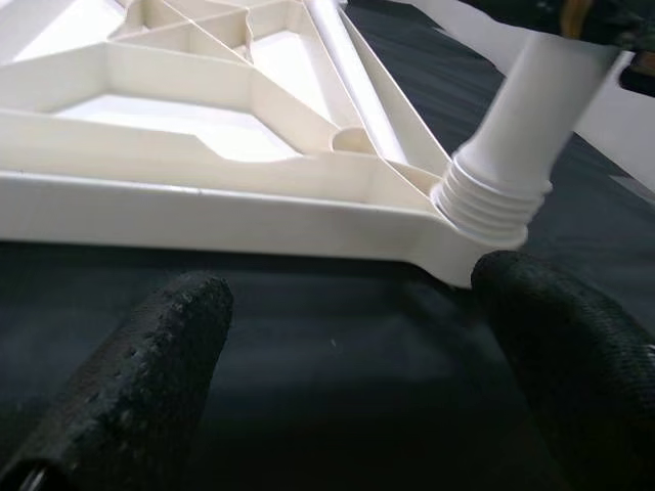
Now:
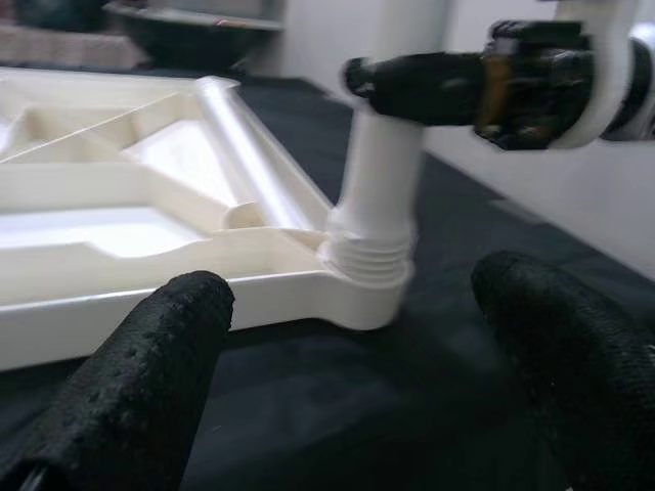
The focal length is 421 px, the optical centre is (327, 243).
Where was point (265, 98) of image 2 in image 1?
[372, 22]
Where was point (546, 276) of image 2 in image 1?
on the gripper
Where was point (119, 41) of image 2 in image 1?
out of view
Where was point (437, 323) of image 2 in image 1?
hidden
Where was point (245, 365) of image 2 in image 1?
[332, 296]
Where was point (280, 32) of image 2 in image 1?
out of view
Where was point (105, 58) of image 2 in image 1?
out of view
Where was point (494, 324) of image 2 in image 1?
on the gripper
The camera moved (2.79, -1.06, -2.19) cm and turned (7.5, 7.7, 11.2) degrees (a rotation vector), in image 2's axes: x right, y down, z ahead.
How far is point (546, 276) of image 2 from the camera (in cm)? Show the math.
Match in image 1: it moves with the camera, so can't triangulate
Depth ≈ 8.1 cm
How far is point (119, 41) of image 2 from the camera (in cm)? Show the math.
Match in image 1: out of view, so can't triangulate
Depth ≈ 102.5 cm
